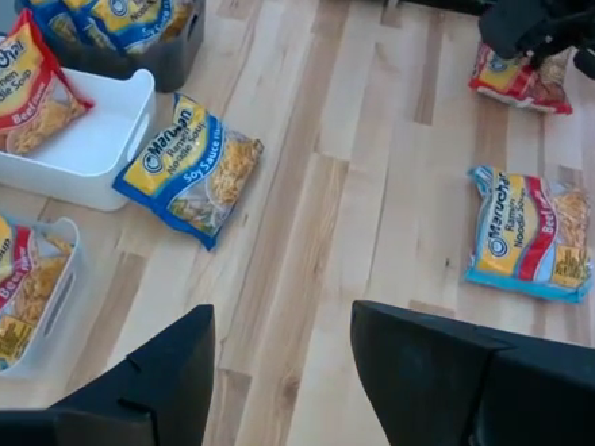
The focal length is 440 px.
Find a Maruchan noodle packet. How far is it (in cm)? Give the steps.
Location: (529, 258)
Endpoints: (476, 232), (585, 236)
Apparent size = √((585 - 476)² + (236 - 232)²) = 109 px
Real size ≈ 10.3 cm
Depth = focal length × real size / apparent size = 440 × 10.3 / 109 = 41.6 cm
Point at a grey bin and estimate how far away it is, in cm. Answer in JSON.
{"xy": [169, 58], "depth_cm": 49.6}
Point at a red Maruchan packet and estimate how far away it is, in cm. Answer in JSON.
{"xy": [524, 87], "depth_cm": 50.9}
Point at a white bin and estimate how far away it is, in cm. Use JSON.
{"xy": [49, 177], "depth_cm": 42.4}
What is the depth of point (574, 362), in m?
0.055
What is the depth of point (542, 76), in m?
0.487
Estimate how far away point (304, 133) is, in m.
0.522
